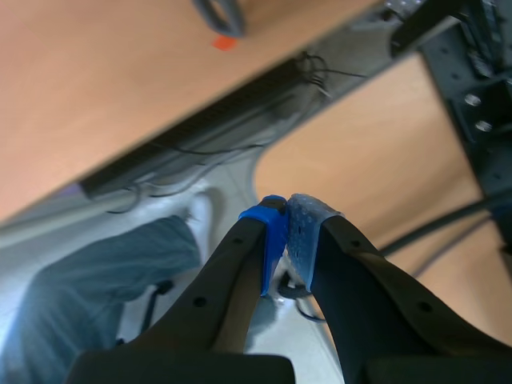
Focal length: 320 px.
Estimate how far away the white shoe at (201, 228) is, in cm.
106.7
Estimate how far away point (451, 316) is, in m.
0.064
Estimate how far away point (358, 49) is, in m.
0.992
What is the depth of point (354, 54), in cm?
99.3
